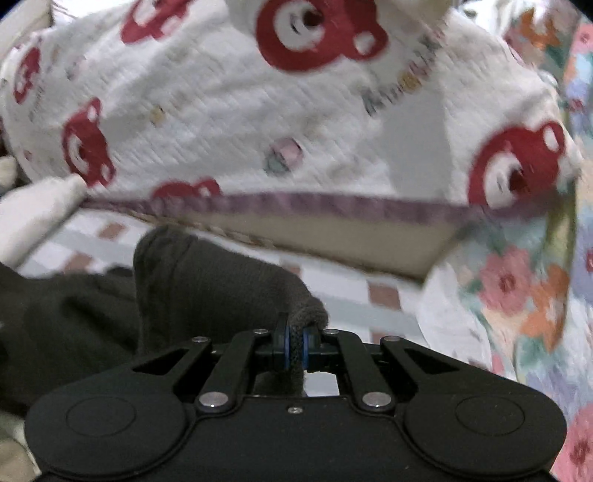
### what's the gap in depth from the point at (482, 81) to the point at (353, 230)
Reply in plain English.
The additional distance from the camera to the point at (353, 230), beyond the point at (482, 81), is 22.7 centimetres.

### Please report how much more distance separates the camera from the point at (69, 236) than from the point at (255, 85). Reply in plain English.
Subtracting the depth of the point at (255, 85) from that of the point at (69, 236) gives 7.9 centimetres.

### From the camera, how far is the point at (397, 267)? Reply in plain English.
Seen from the camera, the point at (397, 267) lies at a depth of 59.1 centimetres.

### how far away is the point at (276, 165) from the camera in this shot
Reply in plain English.
The point at (276, 165) lies at roughly 50.4 centimetres from the camera.

### The point at (271, 155) — depth? Reply in plain English.
The point at (271, 155) lies at roughly 49.6 centimetres from the camera.

### What's the as-the-crow-flies distance from the point at (271, 155) to the point at (255, 85)? Reply in plain English.
The vector from the point at (271, 155) to the point at (255, 85) has a length of 14.0 centimetres.

